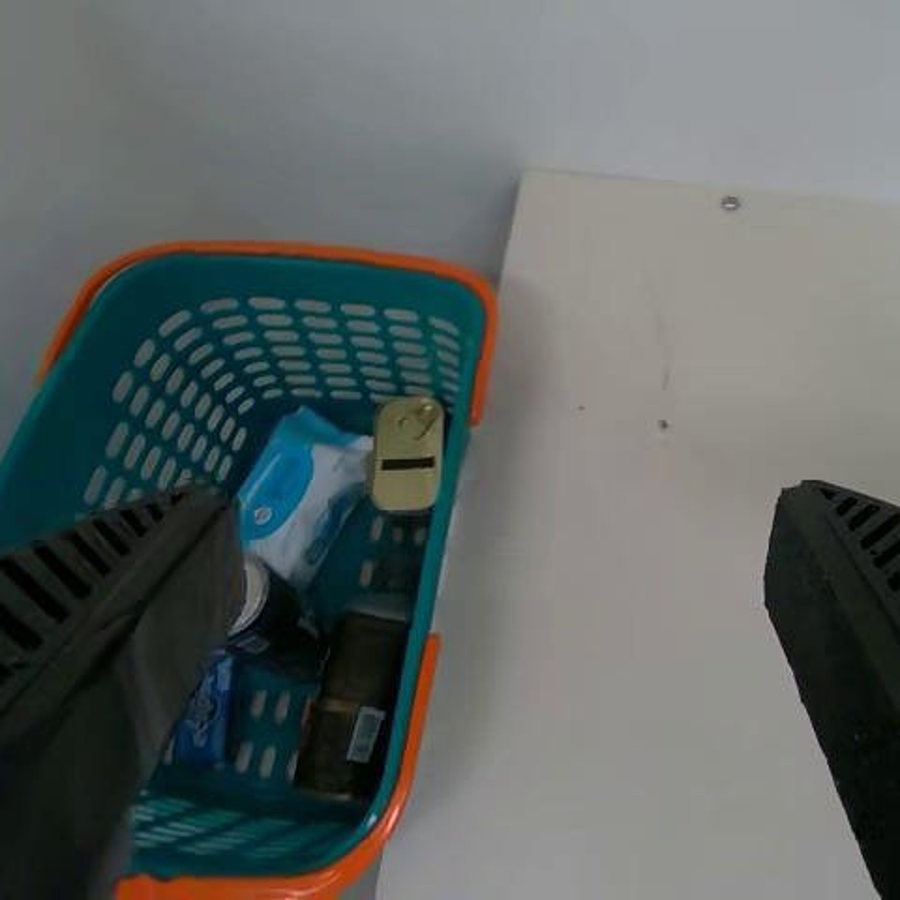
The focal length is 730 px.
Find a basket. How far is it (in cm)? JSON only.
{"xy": [190, 345], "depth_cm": 54.0}
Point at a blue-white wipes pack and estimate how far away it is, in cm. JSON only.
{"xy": [302, 488], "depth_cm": 55.7}
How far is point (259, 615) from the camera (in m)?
0.42
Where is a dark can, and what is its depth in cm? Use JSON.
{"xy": [274, 632], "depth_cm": 44.1}
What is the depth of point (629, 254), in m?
0.56
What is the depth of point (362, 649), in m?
0.49
